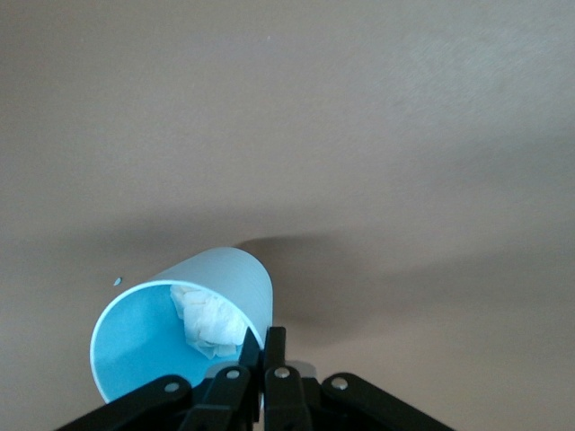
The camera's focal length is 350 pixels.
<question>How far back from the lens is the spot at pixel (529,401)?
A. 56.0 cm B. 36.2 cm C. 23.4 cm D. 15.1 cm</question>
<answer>C</answer>
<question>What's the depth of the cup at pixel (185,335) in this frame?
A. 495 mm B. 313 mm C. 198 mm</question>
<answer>C</answer>
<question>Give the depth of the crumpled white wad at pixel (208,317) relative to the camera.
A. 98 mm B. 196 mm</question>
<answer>B</answer>
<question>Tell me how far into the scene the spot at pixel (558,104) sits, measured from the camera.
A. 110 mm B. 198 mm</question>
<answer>B</answer>
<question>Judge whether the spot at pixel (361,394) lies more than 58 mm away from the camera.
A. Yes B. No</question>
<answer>A</answer>
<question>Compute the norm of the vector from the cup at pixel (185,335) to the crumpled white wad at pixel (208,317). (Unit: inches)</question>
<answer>0.7 in</answer>
